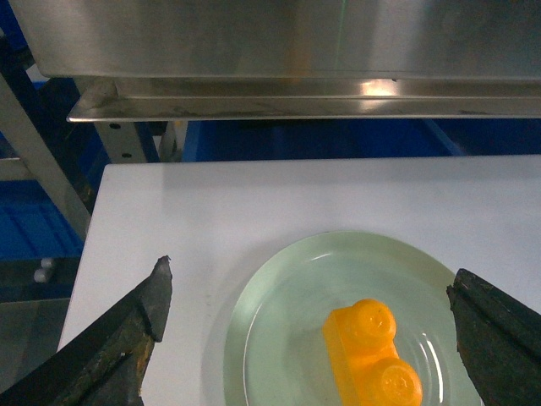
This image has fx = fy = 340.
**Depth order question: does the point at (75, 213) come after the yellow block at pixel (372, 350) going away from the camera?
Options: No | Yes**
Yes

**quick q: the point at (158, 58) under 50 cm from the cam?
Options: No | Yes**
Yes

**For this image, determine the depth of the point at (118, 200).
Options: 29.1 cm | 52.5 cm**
29.1 cm

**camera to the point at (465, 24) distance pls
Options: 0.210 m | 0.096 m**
0.210 m

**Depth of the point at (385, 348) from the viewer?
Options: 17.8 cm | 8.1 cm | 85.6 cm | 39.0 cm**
17.8 cm

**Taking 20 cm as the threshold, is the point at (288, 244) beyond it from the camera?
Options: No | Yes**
Yes

